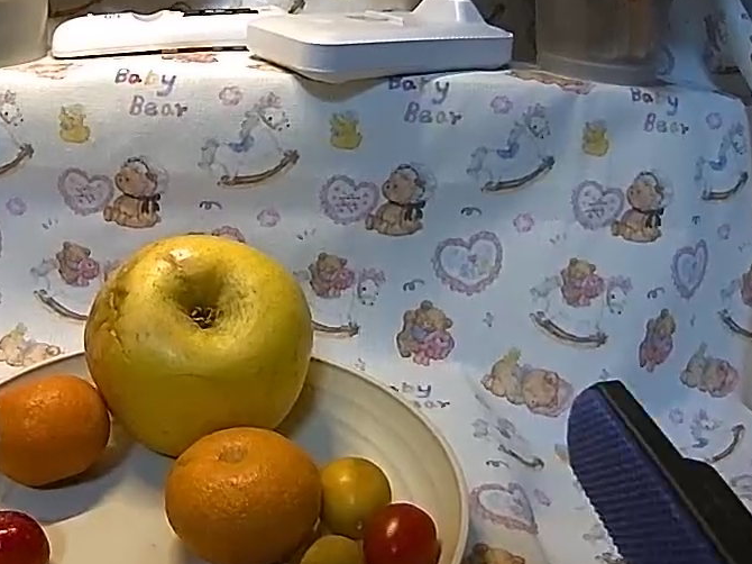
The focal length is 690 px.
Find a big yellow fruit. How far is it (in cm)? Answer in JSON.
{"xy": [200, 333], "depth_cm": 24.0}
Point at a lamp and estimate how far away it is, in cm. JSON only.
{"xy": [442, 34], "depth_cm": 33.3}
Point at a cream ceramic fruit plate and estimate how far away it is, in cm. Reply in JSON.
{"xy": [106, 526], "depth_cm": 22.4}
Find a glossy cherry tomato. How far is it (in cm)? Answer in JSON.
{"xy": [6, 546], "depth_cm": 18.8}
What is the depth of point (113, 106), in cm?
32.8
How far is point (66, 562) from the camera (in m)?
0.206
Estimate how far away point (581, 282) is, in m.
0.332
